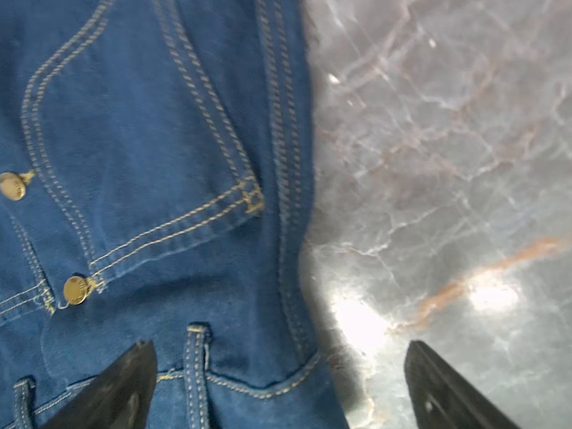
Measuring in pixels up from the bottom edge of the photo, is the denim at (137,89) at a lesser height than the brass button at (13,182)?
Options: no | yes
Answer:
no
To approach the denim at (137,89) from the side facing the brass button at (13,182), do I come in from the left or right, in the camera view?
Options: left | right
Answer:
left
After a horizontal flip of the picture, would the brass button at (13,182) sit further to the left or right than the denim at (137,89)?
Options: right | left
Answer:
right
